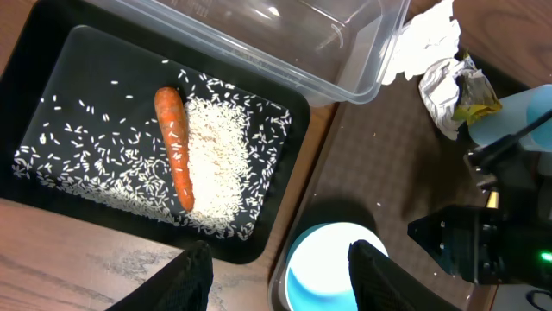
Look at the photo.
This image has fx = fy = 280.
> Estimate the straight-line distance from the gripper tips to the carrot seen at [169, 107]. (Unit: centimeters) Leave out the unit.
23
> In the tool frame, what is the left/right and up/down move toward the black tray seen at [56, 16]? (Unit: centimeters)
21 to the left, 7 up
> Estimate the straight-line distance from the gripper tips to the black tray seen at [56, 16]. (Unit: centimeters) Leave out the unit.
31
